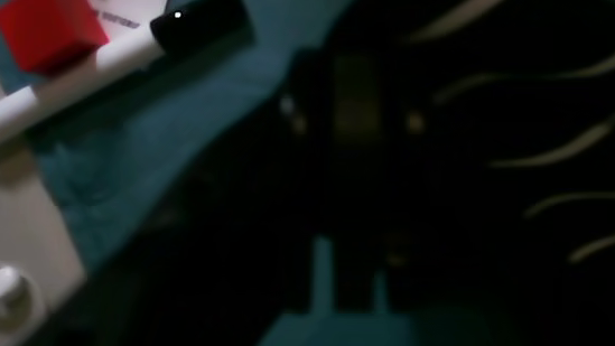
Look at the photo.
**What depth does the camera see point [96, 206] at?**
roughly 30.1 centimetres

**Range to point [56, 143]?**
roughly 30.2 centimetres

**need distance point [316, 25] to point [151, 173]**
roughly 10.4 centimetres

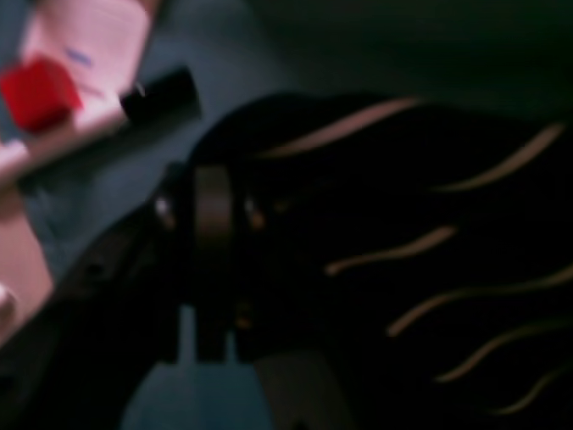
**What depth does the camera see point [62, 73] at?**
roughly 24.8 centimetres

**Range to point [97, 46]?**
roughly 25.7 centimetres

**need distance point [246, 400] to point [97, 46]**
roughly 22.4 centimetres

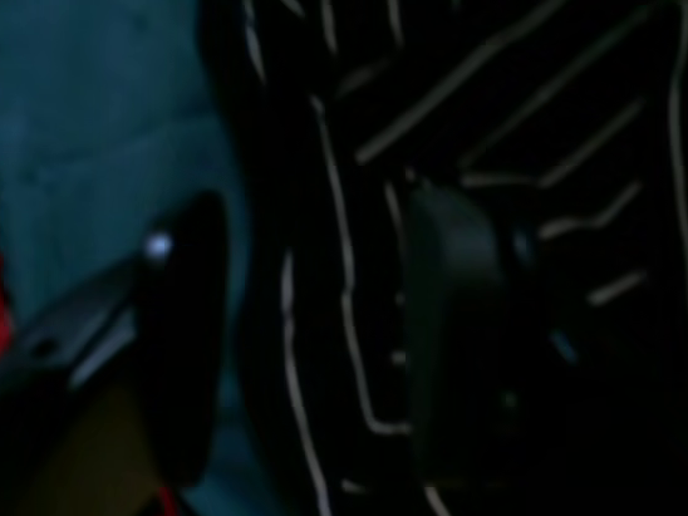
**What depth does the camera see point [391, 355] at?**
roughly 25.8 centimetres

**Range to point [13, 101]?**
roughly 30.8 centimetres

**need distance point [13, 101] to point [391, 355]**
roughly 20.3 centimetres

